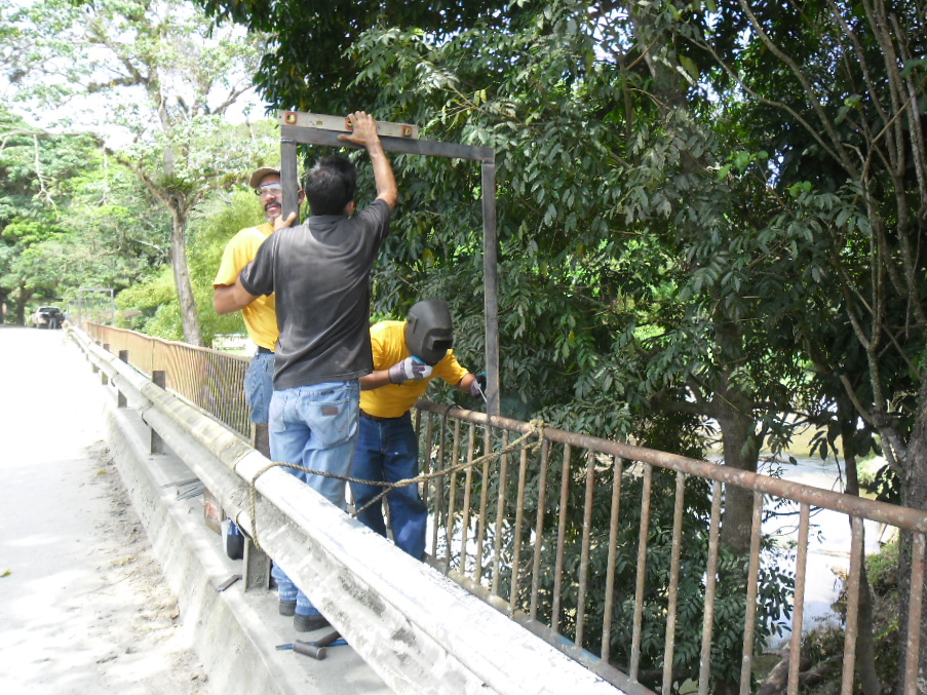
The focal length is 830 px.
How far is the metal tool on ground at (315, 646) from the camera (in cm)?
314.8
